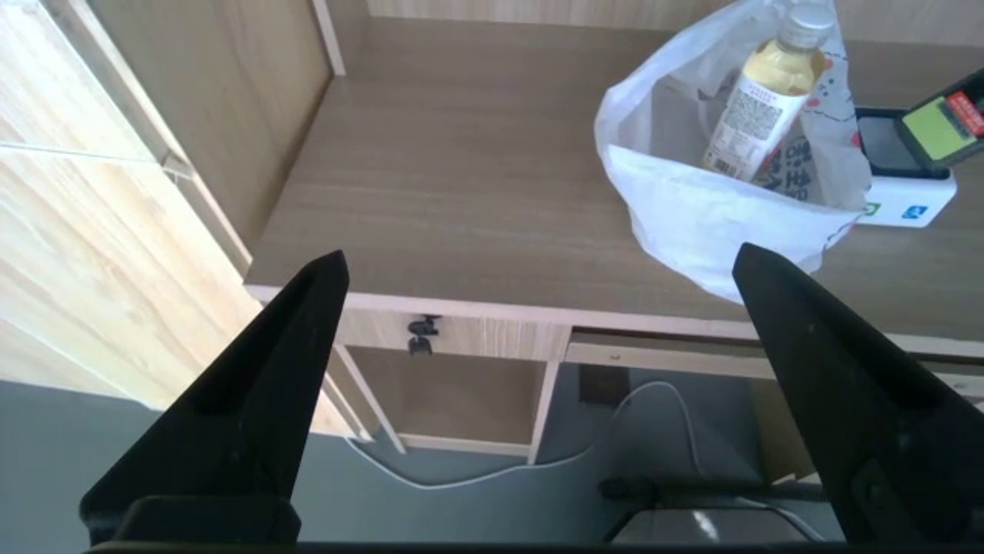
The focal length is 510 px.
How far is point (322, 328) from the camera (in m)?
0.117
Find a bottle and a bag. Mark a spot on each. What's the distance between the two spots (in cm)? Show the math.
Bottle: pixel (784, 66), depth ≈ 44.1 cm
Bag: pixel (701, 213), depth ≈ 42.2 cm
Difference in the image plane ≈ 15.6 cm
Depth difference = 44.1 − 42.2 = 1.9 cm
Distance = √(difference in the image plane² + depth difference²) = √(15.6² + 1.9²) = 15.7 cm
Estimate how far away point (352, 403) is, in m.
0.946
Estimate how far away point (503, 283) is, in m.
0.481
